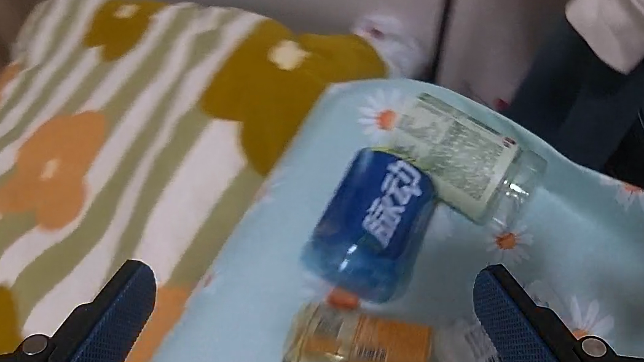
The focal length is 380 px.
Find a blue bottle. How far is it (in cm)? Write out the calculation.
Location: (365, 242)
Edge pixels: (344, 288), (407, 162)
Apparent size = sqrt((407 - 344)^2 + (288 - 162)^2) = 141 px
True size: about 8.5 cm
Depth = focal length * true size / apparent size = 380 * 8.5 / 141 = 22.9 cm
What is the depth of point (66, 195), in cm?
57.3
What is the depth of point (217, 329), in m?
0.254
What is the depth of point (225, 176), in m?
0.434
